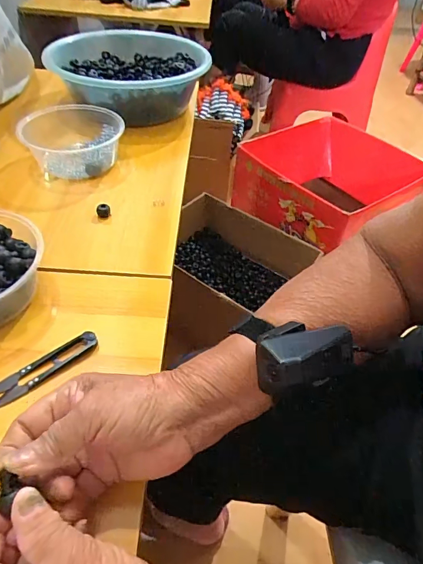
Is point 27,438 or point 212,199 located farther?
point 212,199

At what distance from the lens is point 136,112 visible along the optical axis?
0.64m

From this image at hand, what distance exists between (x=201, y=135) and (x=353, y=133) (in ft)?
1.42

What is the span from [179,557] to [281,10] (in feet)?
5.45

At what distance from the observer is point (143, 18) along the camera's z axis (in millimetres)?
1172

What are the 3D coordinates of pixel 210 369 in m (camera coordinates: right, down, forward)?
(-0.001, 0.059, 0.260)

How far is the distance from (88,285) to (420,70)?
8.277 ft

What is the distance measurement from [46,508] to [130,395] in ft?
0.24

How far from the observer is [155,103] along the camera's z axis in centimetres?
62.4

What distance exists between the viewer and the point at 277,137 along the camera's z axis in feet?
3.39

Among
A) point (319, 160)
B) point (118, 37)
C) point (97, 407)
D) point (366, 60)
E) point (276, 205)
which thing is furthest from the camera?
point (366, 60)

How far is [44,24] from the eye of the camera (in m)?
1.17

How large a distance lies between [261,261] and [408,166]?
488 millimetres

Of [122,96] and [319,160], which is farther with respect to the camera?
[319,160]

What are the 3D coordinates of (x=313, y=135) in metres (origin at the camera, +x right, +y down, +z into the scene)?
(0.283, -0.408, 1.073)

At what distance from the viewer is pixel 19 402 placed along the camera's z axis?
0.32 metres

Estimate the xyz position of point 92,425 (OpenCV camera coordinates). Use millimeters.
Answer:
(-70, 85, 228)

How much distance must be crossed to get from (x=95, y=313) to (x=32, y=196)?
227 mm

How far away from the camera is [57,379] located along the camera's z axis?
1.093 feet

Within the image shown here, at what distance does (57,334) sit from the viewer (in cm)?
36.5

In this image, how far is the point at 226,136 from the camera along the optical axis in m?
1.20

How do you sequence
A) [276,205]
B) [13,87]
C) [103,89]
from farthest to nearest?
[276,205]
[13,87]
[103,89]

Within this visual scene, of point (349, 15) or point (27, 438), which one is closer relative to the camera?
point (27, 438)
